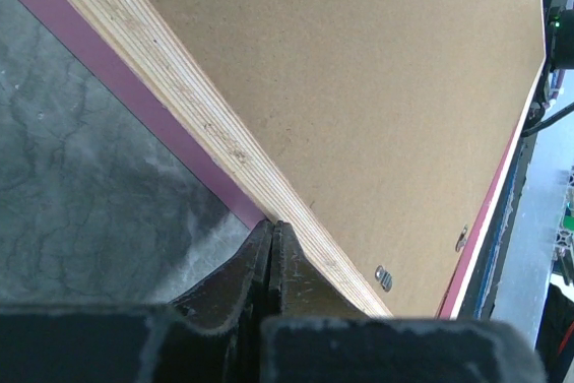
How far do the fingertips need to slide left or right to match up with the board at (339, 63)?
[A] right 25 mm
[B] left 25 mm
A
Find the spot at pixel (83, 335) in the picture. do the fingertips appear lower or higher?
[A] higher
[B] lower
A
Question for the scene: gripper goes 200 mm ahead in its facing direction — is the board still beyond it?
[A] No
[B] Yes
A
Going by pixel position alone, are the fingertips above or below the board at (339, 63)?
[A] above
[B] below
B
